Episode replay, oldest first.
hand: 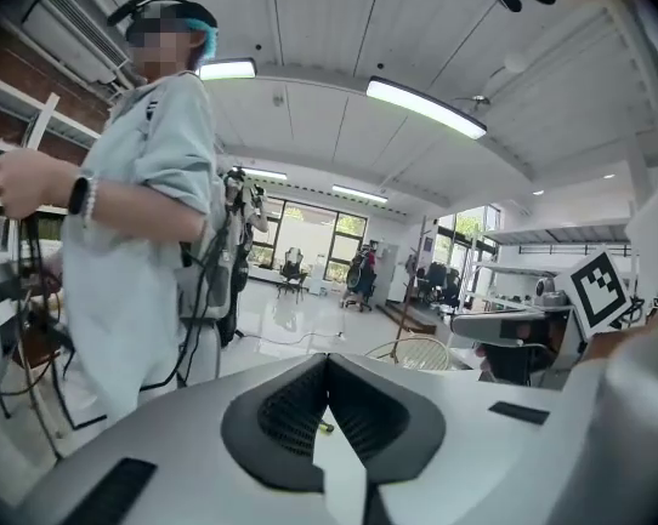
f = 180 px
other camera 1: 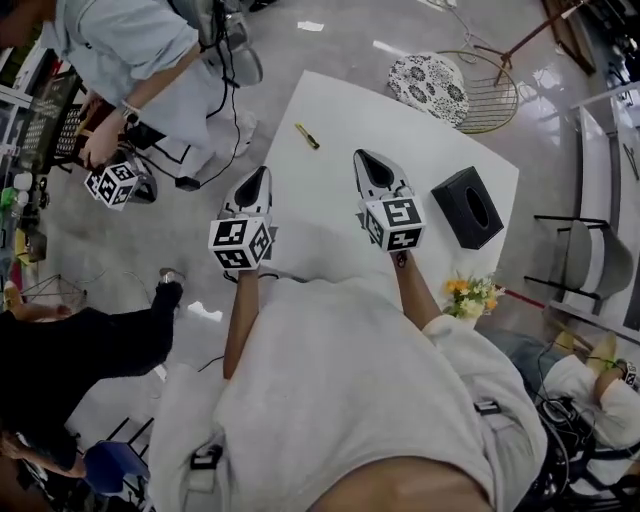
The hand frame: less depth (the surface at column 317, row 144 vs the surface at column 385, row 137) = the surface at column 385, row 137
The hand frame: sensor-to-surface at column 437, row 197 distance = 360 cm
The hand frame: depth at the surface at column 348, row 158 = 309 cm
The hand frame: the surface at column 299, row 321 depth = 286 cm
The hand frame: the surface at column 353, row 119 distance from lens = 207 cm
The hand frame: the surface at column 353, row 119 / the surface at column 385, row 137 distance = 53 cm
